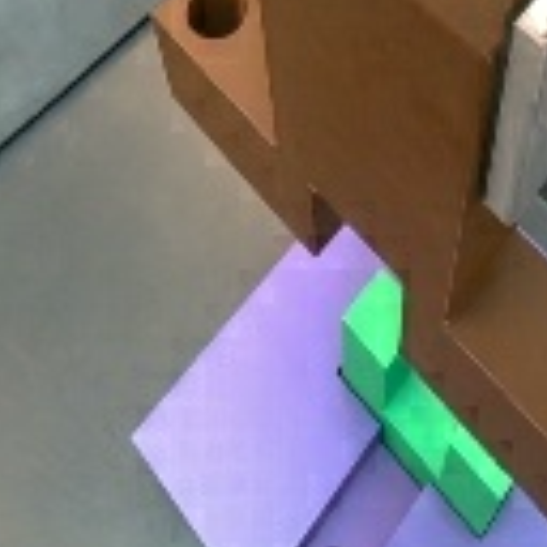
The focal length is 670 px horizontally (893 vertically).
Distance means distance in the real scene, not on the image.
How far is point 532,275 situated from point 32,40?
1.513ft

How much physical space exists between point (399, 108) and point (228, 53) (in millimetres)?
91

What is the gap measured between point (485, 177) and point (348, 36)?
1.36 inches

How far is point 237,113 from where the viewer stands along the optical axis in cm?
20.1

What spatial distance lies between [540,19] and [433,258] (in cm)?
5.7

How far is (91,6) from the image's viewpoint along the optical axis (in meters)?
0.544

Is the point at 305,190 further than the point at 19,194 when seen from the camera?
No

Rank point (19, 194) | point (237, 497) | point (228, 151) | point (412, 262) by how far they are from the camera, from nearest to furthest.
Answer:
point (412, 262) → point (228, 151) → point (237, 497) → point (19, 194)

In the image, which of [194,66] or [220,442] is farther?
[220,442]

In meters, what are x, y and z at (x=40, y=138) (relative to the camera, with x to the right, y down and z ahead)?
(-0.177, -0.079, 0.536)

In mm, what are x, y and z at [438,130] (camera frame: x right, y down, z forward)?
(31, -20, 122)

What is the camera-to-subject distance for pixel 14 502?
43.7cm

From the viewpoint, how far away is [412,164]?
13.5 centimetres

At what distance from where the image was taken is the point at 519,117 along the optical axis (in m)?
0.110

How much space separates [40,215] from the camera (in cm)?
51.1

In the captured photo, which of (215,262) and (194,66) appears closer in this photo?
(194,66)

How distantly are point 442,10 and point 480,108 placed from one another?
0.047 feet

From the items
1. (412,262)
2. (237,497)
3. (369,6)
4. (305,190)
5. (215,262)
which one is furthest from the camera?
(215,262)

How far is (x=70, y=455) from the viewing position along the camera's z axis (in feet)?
1.456

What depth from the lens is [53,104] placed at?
1.792 feet

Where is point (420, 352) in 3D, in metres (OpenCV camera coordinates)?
(0.041, 0.016, 0.181)

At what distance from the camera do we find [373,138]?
144 millimetres

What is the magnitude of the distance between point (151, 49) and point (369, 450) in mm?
319
